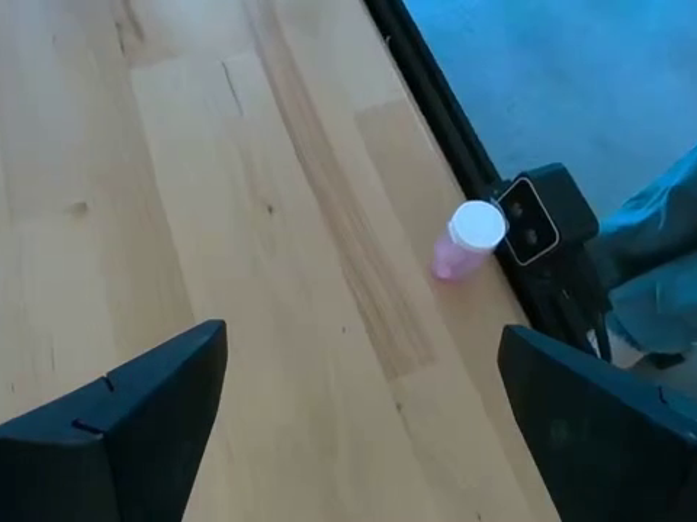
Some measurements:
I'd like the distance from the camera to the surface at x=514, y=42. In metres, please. approximately 1.478 metres
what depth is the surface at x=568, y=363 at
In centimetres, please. approximately 8.4 centimetres
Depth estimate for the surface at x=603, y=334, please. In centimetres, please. approximately 27.5 centimetres
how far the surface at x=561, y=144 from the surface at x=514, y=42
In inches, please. approximately 14.9 inches
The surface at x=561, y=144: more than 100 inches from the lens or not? no
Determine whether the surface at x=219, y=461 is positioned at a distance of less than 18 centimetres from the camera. no
